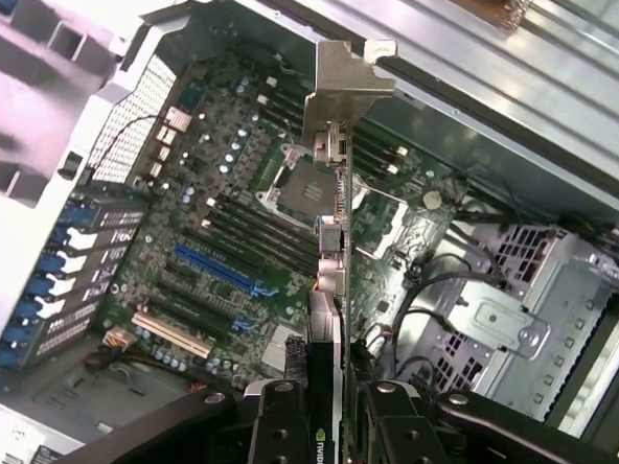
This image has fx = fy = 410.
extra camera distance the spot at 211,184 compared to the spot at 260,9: 0.153 metres
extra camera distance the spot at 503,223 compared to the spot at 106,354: 0.063 metres
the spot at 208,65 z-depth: 0.410 metres
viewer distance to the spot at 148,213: 0.428 metres
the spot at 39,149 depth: 0.434 metres
